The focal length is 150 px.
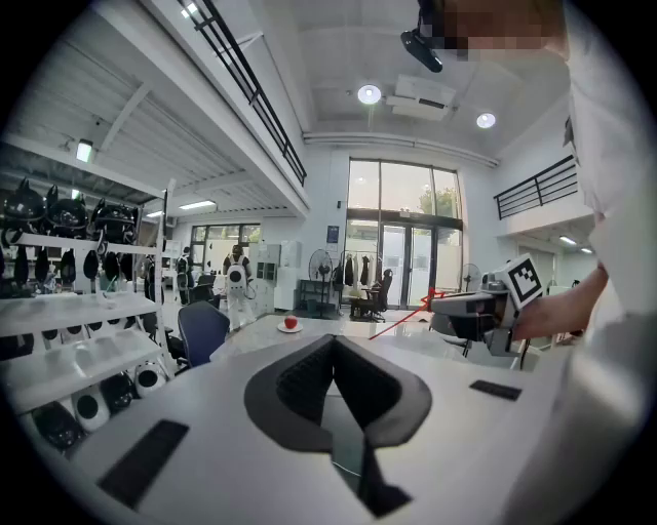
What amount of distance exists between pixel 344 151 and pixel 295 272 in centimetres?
379.1

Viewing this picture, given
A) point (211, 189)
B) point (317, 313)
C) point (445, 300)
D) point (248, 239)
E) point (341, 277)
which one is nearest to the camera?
point (445, 300)

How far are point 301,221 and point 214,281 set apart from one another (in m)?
2.723

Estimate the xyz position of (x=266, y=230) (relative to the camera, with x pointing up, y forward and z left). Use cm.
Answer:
(88.5, 411.3, 180.6)

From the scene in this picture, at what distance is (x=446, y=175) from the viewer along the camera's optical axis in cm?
392.6

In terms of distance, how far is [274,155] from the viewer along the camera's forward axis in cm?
193.7

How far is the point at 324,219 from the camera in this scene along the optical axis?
12.995 ft

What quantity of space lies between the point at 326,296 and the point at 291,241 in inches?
64.26

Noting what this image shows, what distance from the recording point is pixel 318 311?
3461mm

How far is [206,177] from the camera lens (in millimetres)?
2237

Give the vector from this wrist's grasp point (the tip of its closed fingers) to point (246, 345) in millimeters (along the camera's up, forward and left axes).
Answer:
(-345, 526, 408)

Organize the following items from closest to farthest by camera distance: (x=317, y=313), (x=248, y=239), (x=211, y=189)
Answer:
(x=211, y=189) → (x=317, y=313) → (x=248, y=239)

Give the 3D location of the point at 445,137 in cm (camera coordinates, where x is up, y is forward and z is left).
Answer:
(369.9, 325.0, -338.8)

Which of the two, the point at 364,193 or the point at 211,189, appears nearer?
the point at 211,189

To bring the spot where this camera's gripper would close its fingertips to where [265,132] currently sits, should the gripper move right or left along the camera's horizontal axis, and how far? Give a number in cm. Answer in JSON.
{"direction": "left", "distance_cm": 86.9}

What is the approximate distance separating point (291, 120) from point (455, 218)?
16.841 feet

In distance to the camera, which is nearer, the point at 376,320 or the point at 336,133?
the point at 376,320

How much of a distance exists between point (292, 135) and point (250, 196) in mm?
1780

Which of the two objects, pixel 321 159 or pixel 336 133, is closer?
pixel 336 133

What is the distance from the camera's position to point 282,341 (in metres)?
0.720

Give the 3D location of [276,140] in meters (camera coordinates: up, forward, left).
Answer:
(2.249, 2.369, 1.009)

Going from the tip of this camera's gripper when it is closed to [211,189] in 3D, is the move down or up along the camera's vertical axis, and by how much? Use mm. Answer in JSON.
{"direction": "up", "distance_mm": 1391}

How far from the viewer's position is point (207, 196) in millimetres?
2958

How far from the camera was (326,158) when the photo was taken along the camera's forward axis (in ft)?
13.303

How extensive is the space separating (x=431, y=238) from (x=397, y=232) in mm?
1012

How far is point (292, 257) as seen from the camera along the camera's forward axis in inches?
143.79

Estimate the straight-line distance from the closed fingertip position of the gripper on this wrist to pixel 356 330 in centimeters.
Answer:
92.2
